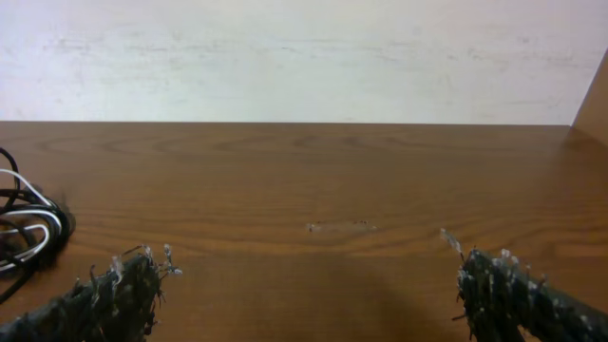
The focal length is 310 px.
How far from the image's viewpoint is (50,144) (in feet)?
1.729

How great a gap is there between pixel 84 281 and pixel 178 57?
0.408 m

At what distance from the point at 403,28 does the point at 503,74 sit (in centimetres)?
21.7

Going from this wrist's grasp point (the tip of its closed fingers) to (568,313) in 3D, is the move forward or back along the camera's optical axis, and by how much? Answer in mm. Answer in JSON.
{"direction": "back", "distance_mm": 37}

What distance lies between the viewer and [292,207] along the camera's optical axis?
0.391 metres

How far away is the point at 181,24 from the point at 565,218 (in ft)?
2.081

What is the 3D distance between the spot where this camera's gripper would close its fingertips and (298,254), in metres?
0.235

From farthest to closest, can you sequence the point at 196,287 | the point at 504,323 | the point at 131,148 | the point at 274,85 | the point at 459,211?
1. the point at 274,85
2. the point at 131,148
3. the point at 459,211
4. the point at 196,287
5. the point at 504,323

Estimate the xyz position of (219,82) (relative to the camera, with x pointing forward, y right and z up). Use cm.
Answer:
(57.8, -15.2, 16.3)

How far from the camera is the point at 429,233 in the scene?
35.3 cm

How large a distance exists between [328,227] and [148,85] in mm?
449

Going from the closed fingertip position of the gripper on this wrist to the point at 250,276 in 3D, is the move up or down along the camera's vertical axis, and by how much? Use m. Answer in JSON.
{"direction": "down", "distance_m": 0.070}

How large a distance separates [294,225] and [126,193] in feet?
0.764

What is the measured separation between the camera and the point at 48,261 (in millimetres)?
310

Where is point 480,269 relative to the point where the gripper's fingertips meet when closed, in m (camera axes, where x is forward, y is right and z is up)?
(-0.011, 0.049, 0.007)

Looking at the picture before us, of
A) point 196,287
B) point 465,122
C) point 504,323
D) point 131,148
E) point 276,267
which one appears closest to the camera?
point 504,323

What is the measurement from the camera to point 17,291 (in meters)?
0.281

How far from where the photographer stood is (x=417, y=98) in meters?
0.594

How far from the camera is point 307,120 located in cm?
61.5

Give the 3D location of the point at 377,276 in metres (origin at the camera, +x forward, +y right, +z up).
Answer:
(0.300, 0.075, -0.105)

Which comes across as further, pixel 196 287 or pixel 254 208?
pixel 254 208

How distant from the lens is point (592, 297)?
0.282 meters

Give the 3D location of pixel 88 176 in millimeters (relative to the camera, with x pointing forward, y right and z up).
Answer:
(445, -309, -10)

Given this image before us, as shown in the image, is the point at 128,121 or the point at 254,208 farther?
the point at 128,121

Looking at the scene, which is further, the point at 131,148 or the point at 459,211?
the point at 131,148

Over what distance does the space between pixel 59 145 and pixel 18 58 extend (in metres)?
0.190

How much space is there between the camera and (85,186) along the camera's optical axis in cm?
42.2
